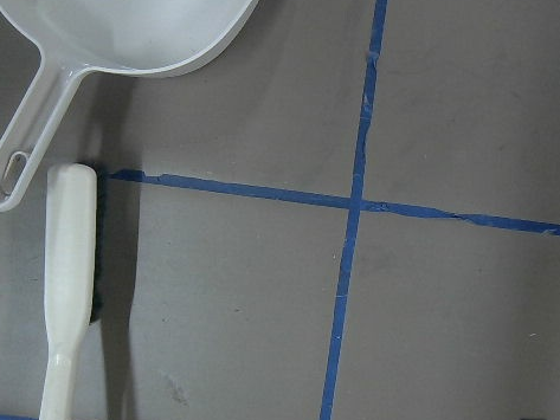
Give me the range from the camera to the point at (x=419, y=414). roughly 0.496 metres
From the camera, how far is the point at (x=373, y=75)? roughly 0.491 metres
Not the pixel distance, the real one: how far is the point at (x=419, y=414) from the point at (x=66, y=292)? roughly 0.330 metres
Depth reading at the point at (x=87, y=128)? roughly 0.502 metres
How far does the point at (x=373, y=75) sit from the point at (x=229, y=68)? roughly 0.128 metres
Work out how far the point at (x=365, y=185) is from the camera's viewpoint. roughly 0.493 metres
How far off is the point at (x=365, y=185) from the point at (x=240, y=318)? roughly 0.166 metres
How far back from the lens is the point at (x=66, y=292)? roughly 0.457 metres
